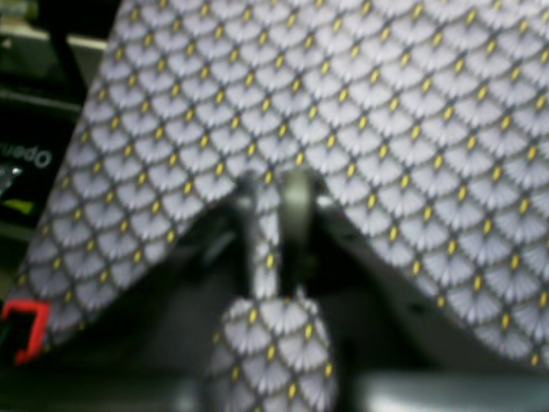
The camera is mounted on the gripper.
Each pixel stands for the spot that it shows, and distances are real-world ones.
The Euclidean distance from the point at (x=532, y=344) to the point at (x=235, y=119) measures 25.5 cm.
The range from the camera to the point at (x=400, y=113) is 23.6 cm.
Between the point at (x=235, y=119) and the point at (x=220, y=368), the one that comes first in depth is the point at (x=220, y=368).
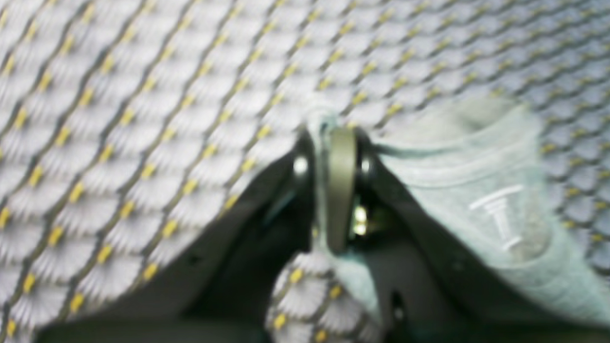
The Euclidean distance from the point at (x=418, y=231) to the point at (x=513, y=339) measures 3.1 cm.
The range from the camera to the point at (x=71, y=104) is 19.0 cm.
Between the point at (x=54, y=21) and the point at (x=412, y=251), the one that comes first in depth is the point at (x=412, y=251).
